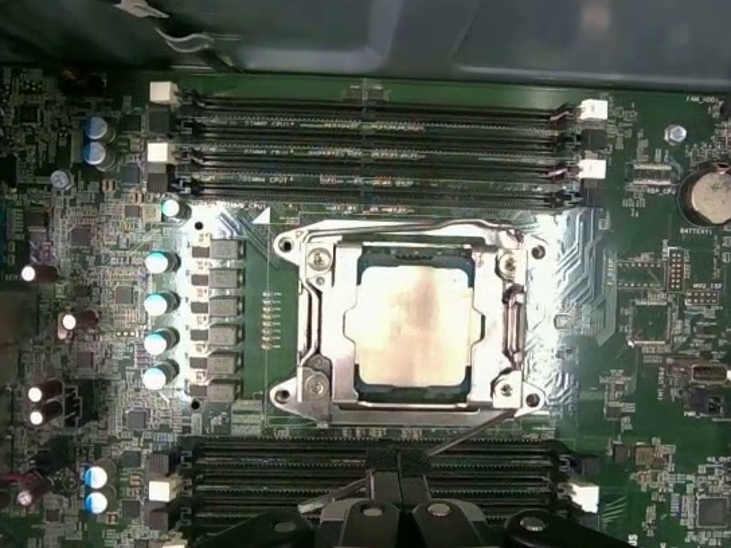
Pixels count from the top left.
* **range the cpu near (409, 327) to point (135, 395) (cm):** 10.6
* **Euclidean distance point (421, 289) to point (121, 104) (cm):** 13.1
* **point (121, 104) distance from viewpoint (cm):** 19.6
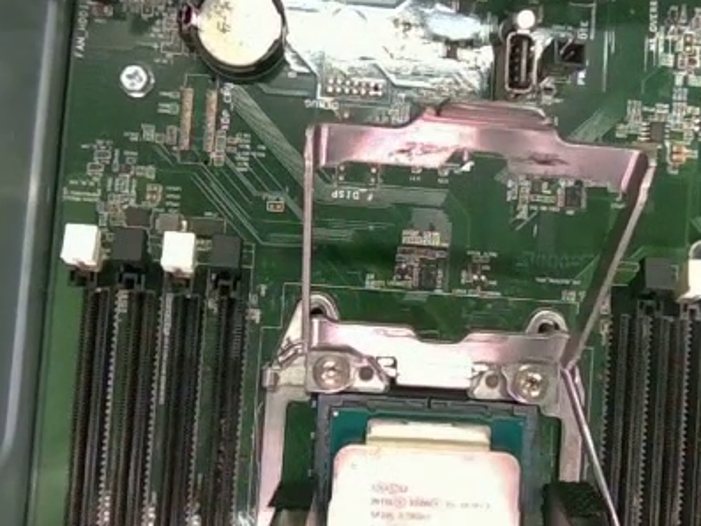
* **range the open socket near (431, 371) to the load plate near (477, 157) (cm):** 5.3
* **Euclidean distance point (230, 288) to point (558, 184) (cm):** 8.4
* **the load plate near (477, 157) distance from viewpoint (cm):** 17.0
